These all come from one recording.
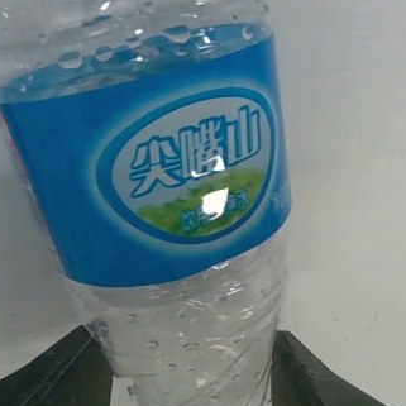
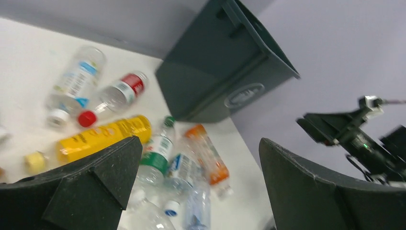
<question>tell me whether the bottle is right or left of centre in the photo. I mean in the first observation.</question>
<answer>left</answer>
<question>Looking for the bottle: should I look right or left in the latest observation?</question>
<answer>left</answer>
